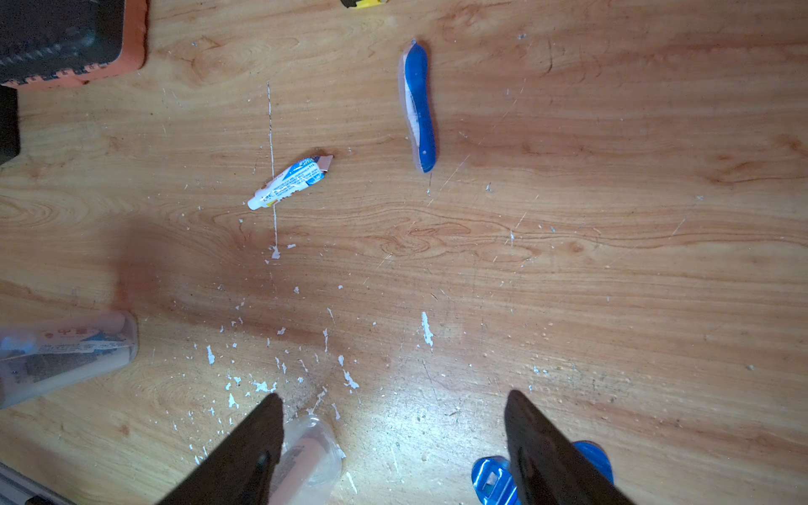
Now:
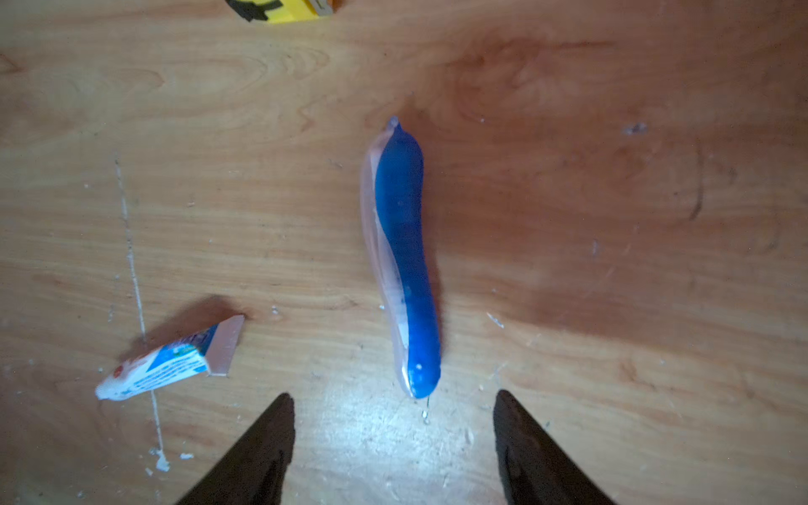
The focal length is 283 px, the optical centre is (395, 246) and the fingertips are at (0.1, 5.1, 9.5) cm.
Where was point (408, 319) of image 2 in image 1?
[419, 129]
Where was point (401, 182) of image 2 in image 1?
[417, 66]
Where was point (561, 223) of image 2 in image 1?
[492, 82]
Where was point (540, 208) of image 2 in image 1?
[482, 77]
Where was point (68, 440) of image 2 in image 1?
[216, 253]
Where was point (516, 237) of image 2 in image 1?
[472, 92]
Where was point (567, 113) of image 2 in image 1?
[492, 33]
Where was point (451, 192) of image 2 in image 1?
[441, 75]
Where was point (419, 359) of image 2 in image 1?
[424, 148]
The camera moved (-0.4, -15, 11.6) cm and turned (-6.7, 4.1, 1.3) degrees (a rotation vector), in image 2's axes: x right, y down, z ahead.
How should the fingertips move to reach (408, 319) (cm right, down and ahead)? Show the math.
Match in image 1: (419, 129)
Lens distortion: small, but non-square pixels can throw off triangulation
Depth ≈ 11.5 cm
Right of the camera ≈ 0.5 cm
Down from the camera ≈ 2.8 cm
Offset = (right, down, depth) - fingertips = (0.5, 2.8, 11.5) - (0.1, 5.1, 9.5) = (0.4, -2.3, 2.0) cm
Between the fingers? no
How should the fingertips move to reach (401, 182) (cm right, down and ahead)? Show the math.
Match in image 1: (417, 66)
Lens distortion: small, but non-square pixels can throw off triangulation
Depth ≈ 11.1 cm
Right of the camera ≈ 0.2 cm
Down from the camera ≈ -2.3 cm
Offset = (right, down, depth) - fingertips = (0.2, -2.3, 11.1) - (0.1, 5.1, 9.5) = (0.1, -7.4, 1.6) cm
Between the fingers? no
